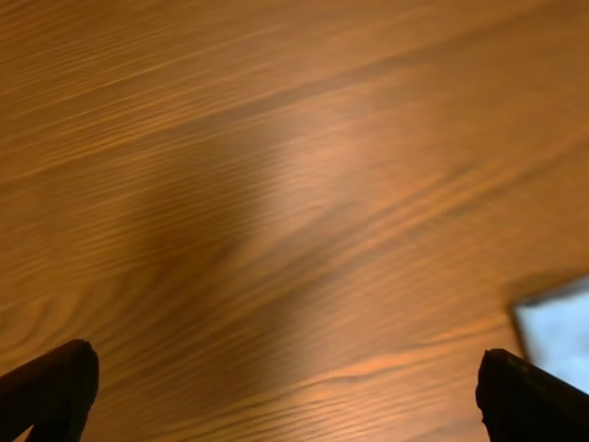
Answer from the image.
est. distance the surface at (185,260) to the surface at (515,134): 26.7 centimeters
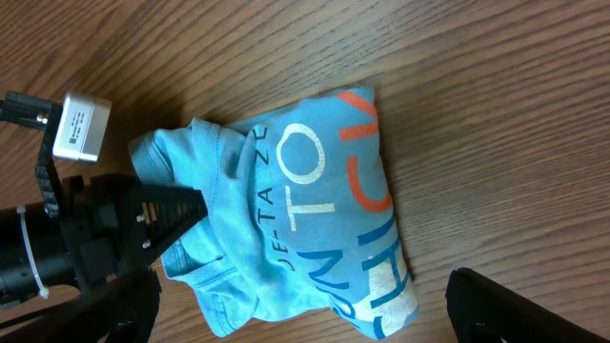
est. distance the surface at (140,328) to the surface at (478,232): 24.4 centimeters
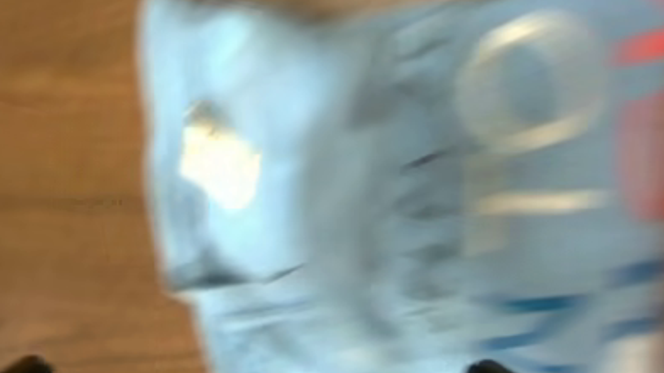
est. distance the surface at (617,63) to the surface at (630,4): 2.1 centimeters
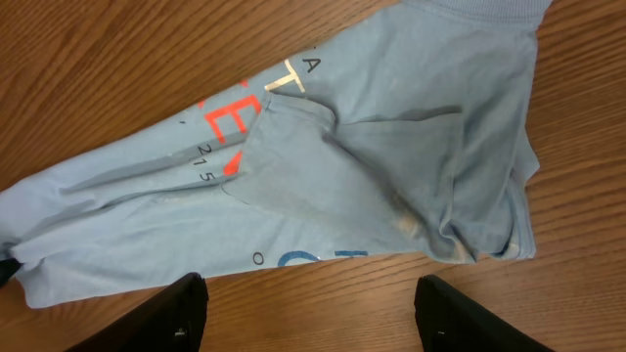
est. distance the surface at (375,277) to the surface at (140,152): 27.9 centimeters
